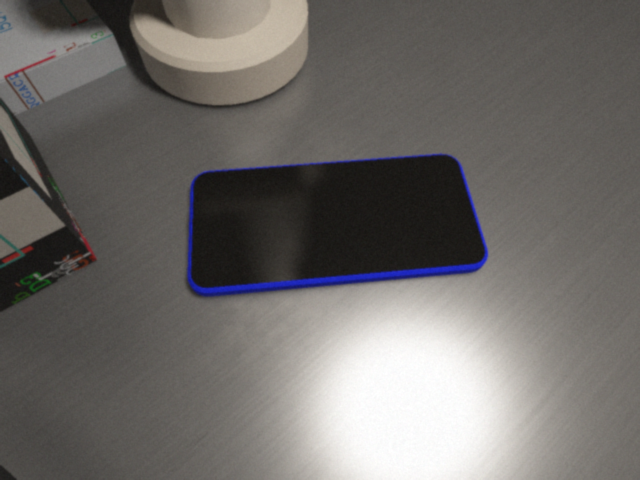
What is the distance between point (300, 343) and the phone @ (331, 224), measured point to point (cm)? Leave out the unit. 6.7
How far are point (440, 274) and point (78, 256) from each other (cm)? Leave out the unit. 19.0
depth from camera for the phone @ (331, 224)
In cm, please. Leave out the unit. 25.6
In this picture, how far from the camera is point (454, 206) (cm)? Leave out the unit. 26.3
